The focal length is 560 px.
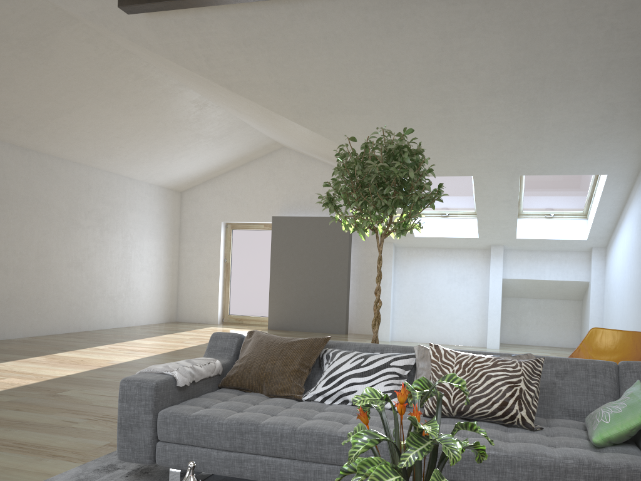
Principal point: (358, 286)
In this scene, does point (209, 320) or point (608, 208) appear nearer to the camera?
point (608, 208)

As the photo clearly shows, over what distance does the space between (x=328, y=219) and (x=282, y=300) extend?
1.84 metres

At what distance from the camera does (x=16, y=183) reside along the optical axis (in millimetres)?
7955

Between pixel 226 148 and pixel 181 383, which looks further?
pixel 226 148

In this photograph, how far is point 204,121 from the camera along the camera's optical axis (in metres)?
9.08

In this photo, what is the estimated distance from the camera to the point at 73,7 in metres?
5.52

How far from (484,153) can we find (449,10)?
86.5 inches

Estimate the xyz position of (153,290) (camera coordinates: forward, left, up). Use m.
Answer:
(11.09, 4.11, -0.09)

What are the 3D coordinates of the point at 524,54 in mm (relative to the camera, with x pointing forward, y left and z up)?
(5302, -1577, 2211)

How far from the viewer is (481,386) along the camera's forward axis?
8.40ft

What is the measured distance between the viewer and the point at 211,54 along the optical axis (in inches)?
231

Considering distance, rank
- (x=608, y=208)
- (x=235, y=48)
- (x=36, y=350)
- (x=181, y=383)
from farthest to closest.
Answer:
(x=608, y=208)
(x=36, y=350)
(x=235, y=48)
(x=181, y=383)

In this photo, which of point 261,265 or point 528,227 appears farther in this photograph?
point 261,265

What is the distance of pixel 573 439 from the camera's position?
234 cm

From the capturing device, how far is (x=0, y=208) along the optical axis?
772cm

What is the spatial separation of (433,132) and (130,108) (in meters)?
4.43

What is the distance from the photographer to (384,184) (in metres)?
3.32

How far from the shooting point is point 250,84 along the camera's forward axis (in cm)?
624

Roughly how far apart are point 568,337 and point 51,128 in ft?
29.0

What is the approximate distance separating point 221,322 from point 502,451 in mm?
10269

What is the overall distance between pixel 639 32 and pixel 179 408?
16.1 ft

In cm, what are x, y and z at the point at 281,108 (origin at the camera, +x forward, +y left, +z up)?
(656, 92, 211)

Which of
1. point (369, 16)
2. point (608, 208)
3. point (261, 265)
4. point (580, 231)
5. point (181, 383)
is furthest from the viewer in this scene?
point (261, 265)
